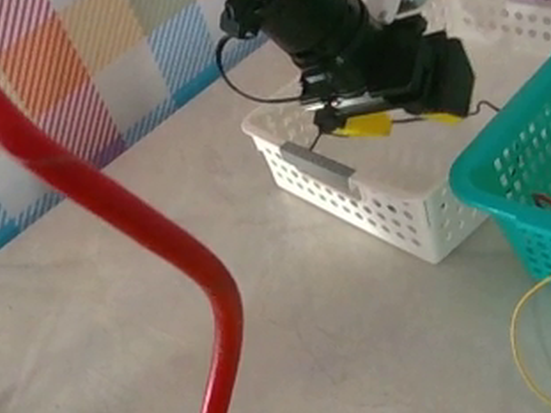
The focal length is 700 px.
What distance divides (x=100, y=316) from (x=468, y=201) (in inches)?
13.55

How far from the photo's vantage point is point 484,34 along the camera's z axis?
749 mm

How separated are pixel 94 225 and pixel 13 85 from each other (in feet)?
0.61

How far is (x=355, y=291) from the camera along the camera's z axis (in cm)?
56.4

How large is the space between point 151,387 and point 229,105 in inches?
15.03

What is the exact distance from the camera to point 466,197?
0.46 m

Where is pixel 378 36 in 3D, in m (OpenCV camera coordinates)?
(0.067, -0.113, 0.483)

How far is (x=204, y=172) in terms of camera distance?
74.1 cm

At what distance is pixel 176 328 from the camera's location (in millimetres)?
588

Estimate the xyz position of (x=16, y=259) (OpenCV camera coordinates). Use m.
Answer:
(-0.281, 0.057, 0.727)

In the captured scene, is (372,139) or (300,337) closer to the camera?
(300,337)

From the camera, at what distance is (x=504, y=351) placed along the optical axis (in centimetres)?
48.9

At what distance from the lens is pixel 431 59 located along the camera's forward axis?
19.58 inches

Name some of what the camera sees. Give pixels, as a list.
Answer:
- red cable [225,339]

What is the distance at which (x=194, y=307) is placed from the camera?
1.970 feet

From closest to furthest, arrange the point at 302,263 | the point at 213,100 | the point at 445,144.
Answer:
the point at 302,263, the point at 445,144, the point at 213,100

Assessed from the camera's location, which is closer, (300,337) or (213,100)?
(300,337)

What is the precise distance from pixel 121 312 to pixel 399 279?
9.73 inches
